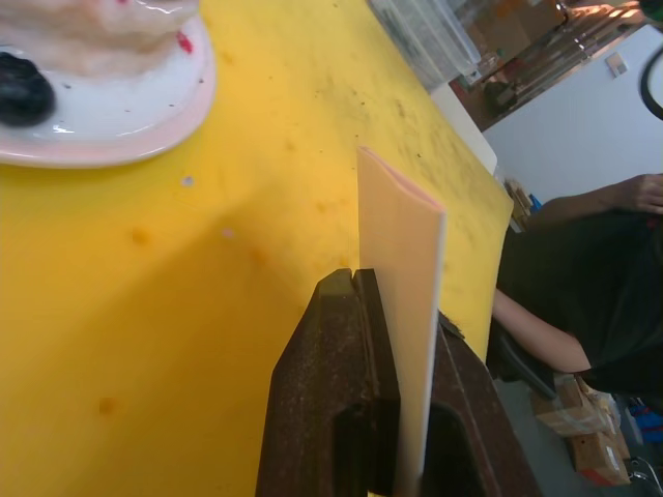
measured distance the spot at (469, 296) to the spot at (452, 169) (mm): 130
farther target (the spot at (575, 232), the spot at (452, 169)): spot at (575, 232)
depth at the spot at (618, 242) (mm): 812
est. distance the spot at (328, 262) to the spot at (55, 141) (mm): 96
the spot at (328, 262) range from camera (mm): 157
